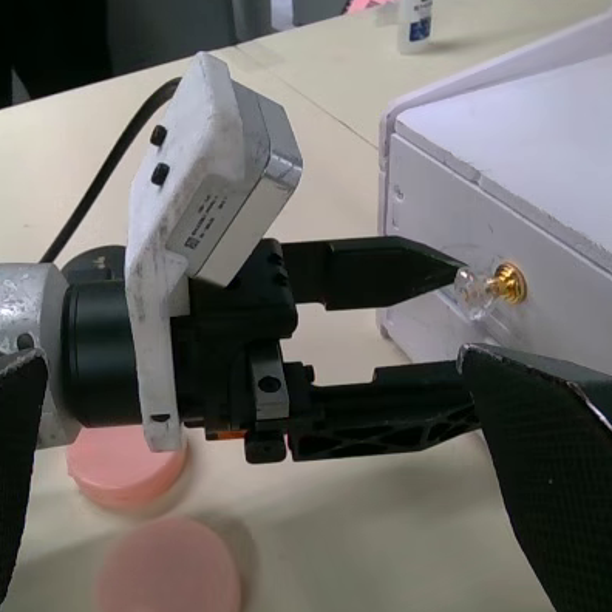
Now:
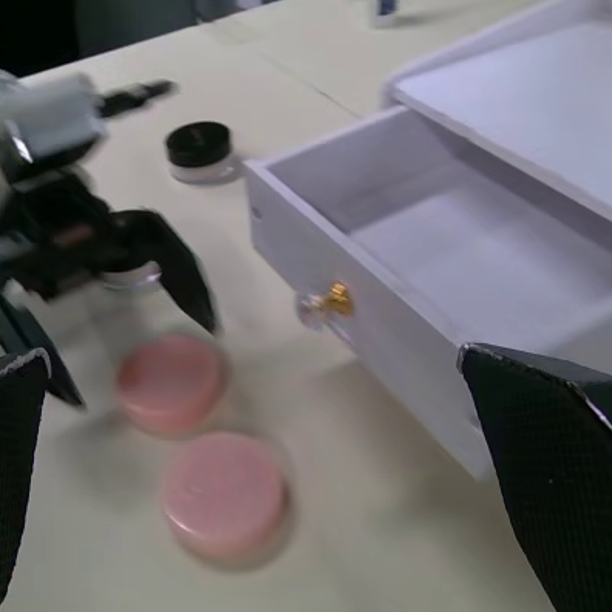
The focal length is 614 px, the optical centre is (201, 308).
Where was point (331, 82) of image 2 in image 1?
[352, 110]
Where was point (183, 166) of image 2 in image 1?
hidden
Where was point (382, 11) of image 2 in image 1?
[414, 36]
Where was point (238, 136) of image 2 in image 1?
hidden
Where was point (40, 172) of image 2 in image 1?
moved
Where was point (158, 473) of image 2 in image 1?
[101, 557]
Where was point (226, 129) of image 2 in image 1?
hidden
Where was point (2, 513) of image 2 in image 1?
on the gripper
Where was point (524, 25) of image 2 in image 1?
[554, 49]
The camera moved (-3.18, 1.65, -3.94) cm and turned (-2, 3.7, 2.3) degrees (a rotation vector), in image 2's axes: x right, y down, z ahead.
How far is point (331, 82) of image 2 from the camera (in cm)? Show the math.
Same point in image 1: (352, 110)
Lens distortion: small
Without the rotation = (352, 110) rotated by (2, -3.7, -2.3) degrees = (304, 84)
Parallax in x = 304 − 331 = -27 px
Pixels from centre = 304 − 201 = 103 px
Depth = (focal length × move right − pixels from centre × move ahead) / parallax = (614 × (-3.18) − 103 × (-3.94)) / (-27) = (-1952.52 − (-405.82)) / (-27) = -1546.7 / (-27) = 57.3 cm
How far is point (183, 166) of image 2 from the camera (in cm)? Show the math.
Same point in image 1: hidden, so can't triangulate
Depth by eye ≈ 46.0 cm
